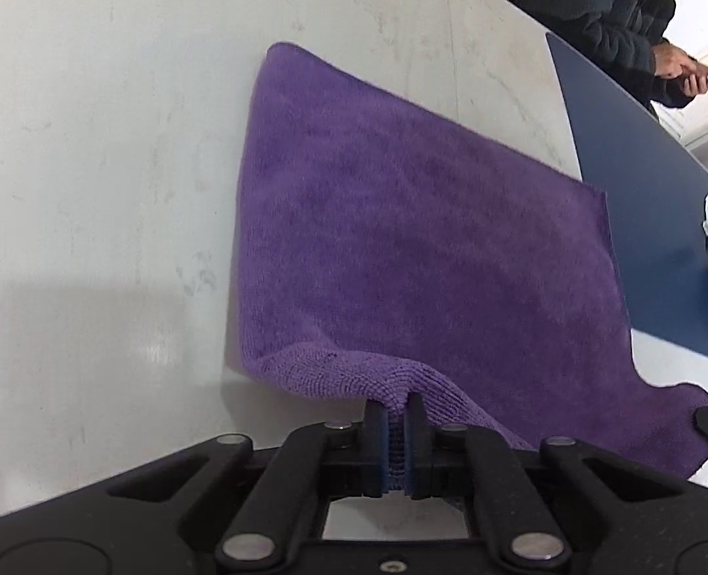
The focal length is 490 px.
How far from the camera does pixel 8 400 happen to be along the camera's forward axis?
163 millimetres

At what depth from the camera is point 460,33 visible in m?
0.42

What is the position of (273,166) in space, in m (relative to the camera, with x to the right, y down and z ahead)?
(-0.044, -0.065, 0.257)

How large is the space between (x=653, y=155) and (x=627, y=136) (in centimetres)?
6.6

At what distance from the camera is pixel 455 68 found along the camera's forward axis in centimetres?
39.0

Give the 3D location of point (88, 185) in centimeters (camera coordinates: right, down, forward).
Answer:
(-12.8, -4.9, 21.0)

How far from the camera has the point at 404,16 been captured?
0.38 meters

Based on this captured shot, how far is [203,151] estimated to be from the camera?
246mm

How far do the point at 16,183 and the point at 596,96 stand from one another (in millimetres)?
612

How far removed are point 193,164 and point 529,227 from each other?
0.24m

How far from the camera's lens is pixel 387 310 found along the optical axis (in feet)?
0.86

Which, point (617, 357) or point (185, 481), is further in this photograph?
point (617, 357)

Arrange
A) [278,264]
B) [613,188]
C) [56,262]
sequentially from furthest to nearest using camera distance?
1. [613,188]
2. [278,264]
3. [56,262]

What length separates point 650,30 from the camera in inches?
35.47

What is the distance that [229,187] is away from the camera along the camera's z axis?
246 millimetres

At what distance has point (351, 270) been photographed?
260 millimetres

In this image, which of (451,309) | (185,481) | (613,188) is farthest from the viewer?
(613,188)

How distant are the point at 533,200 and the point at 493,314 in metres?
0.12

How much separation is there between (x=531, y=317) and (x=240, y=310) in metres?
0.19

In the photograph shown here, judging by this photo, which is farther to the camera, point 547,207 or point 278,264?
point 547,207

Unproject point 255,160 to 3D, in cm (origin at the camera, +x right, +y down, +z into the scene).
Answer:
(-5.3, -6.8, 25.4)

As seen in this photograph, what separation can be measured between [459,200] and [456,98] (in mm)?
110

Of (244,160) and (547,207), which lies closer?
(244,160)
